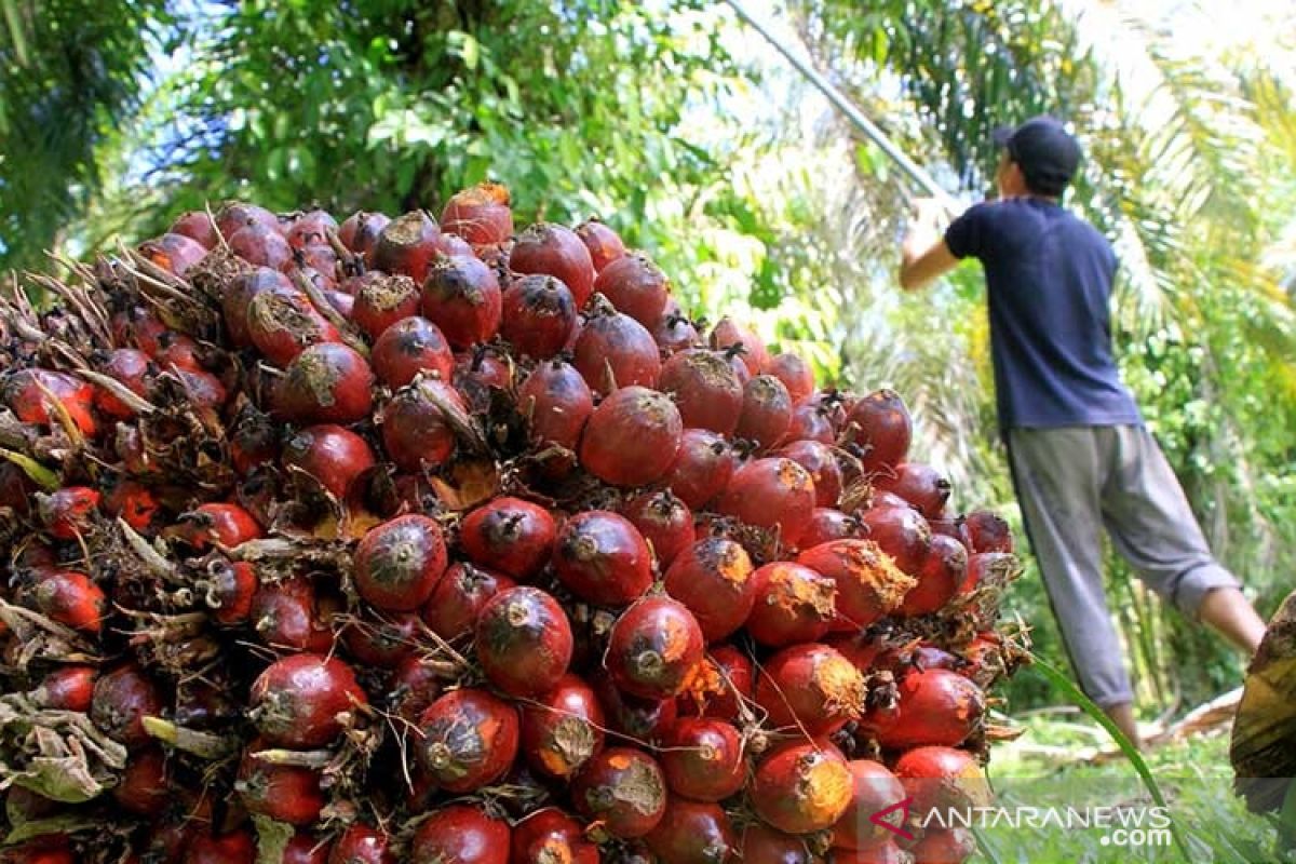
Give your best guess for how wide the worker's black cap near <1042, 153> is. Use centimetres. Number only.
Answer:
17
Give your best guess for how wide the gray trousers near <1134, 525> is. Use centimetres. Number only.
Answer:
43
How big is the navy blue t-shirt near <1045, 312> along its longest side (centimetres)? Number only.
Answer:
64
Please, the length of the man harvesting near <1076, 413> (centimetres)? Number only.
Answer:
167
What's the distance between the navy blue t-shirt near <1045, 312> and the gray trousers near <1134, 525> (centimetres)? Number only.
Answer:
61
Give me the depth of the man harvesting near <1076, 413>. Use centimetres. Number only.
Answer:
465
